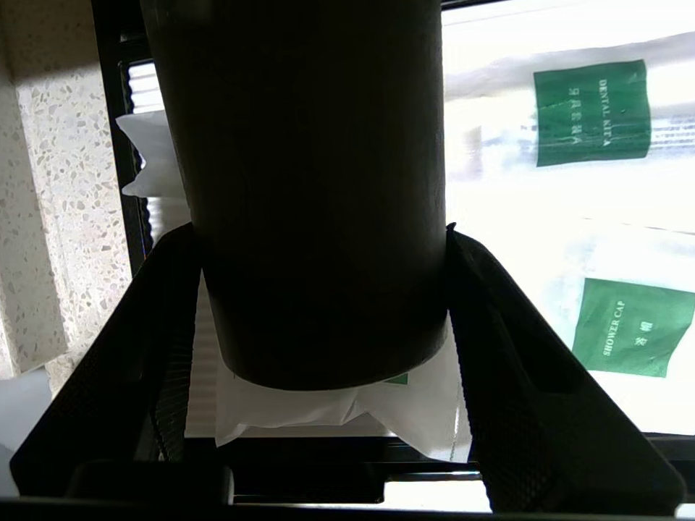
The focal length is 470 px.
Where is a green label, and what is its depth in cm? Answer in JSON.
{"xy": [593, 106], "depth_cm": 14.5}
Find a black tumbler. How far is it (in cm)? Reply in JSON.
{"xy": [300, 78], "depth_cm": 8.1}
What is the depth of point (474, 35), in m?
0.153
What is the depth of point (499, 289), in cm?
9.5
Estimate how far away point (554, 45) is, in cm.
14.7
